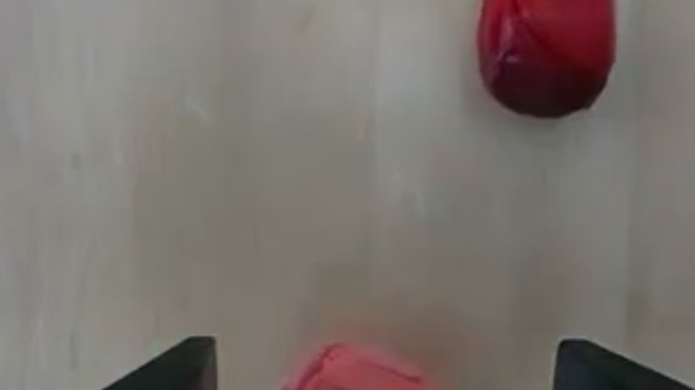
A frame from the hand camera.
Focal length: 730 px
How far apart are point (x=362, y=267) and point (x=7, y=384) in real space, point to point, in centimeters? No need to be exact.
6 centimeters
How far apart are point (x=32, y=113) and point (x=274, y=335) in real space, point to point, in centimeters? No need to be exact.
5 centimeters
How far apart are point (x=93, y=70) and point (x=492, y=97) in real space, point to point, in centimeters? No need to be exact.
7 centimeters
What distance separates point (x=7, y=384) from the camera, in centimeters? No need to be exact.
12 centimeters
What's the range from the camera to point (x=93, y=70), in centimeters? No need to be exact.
12 centimeters
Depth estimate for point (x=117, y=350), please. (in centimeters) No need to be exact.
12 centimeters
